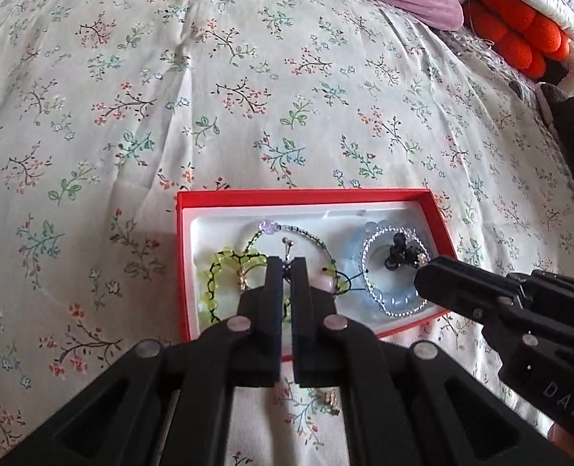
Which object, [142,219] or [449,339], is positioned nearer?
[142,219]

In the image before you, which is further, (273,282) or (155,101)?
(155,101)

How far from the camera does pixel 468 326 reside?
0.222 meters

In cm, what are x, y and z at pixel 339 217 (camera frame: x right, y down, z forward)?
(3.5, -1.0, 19.1)

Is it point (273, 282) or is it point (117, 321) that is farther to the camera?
point (117, 321)

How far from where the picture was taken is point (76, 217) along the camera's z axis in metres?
0.167

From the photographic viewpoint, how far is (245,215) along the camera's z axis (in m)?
0.169

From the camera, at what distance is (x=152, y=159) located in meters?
0.204

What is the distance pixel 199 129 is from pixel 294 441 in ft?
0.825

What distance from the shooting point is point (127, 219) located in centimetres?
17.8

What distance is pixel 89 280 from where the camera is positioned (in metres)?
0.156

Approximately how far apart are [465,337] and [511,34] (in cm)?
89.6

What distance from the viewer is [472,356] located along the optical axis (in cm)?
20.9

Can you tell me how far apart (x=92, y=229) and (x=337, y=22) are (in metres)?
0.388

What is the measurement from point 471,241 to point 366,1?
1.582 ft

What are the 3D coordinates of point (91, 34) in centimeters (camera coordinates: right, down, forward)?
(-23.6, -22.5, 22.7)

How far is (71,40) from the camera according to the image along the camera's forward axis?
0.219 metres

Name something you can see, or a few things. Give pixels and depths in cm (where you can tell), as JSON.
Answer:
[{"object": "pale blue bead bracelet", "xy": [393, 305]}, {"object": "black clip", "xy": [400, 255], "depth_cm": 18.2}, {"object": "yellow-green bead bracelet", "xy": [215, 274]}, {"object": "small silver earring", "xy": [287, 244], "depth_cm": 17.4}, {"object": "red box", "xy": [298, 195], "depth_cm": 17.1}]
